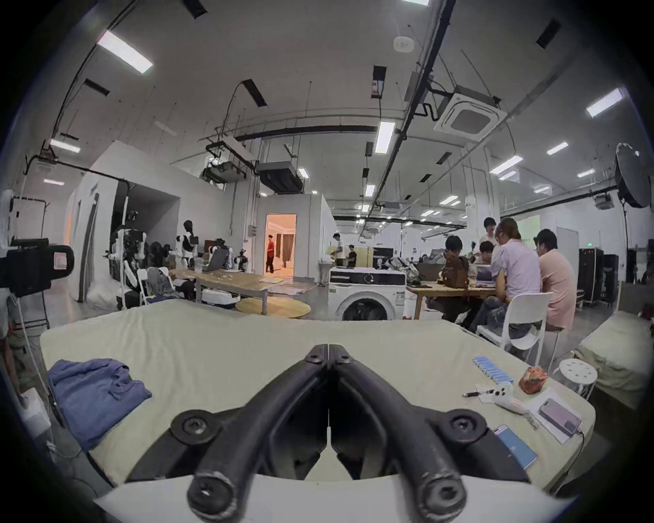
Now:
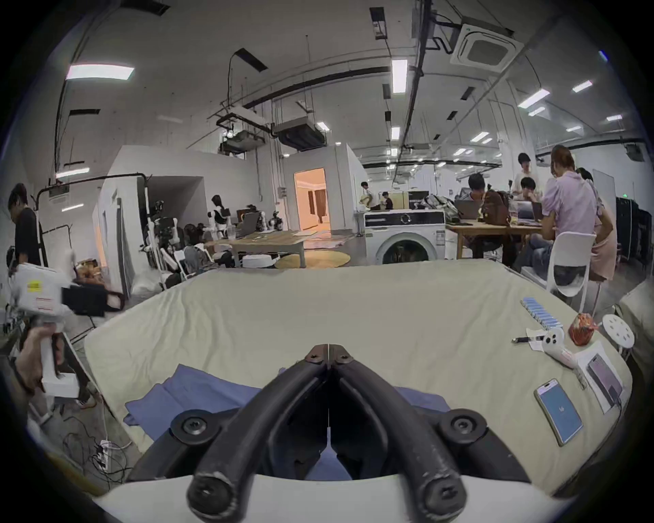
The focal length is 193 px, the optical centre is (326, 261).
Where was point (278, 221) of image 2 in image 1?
[244, 259]
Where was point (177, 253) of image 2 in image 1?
[140, 271]
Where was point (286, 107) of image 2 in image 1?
[274, 147]
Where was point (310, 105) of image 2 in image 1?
[295, 150]
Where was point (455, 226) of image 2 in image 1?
[415, 289]
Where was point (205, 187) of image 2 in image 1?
[180, 209]
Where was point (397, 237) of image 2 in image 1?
[359, 295]
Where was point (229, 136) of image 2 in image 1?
[214, 163]
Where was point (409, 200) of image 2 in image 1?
[374, 256]
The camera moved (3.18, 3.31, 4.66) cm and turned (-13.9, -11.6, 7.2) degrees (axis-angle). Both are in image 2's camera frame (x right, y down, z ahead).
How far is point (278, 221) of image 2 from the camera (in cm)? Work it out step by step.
Match in image 1: (244, 259)
Lens distortion: small
Without the rotation = (244, 259) rotated by (13.9, 11.6, -7.2) degrees = (283, 220)
Disparity in x = 283 - 278 = 5 px, too small to triangulate
Depth by eye ~ 389.0 cm
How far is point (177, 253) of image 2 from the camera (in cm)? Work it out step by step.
Match in image 1: (140, 271)
Lens distortion: too large to triangulate
Depth by eye ~ 183.7 cm
